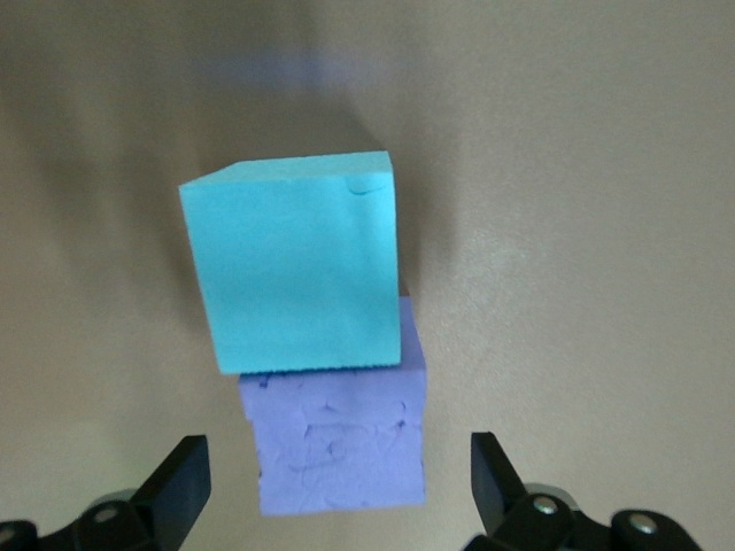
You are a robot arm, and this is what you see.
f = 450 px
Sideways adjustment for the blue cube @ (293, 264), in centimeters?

Close to 1.2 cm to the left.

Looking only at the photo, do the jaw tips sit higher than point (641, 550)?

Yes.

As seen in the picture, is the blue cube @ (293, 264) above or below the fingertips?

The blue cube @ (293, 264) appears above the fingertips in the picture.

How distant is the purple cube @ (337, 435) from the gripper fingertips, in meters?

Around 0.014 m, I'd say.

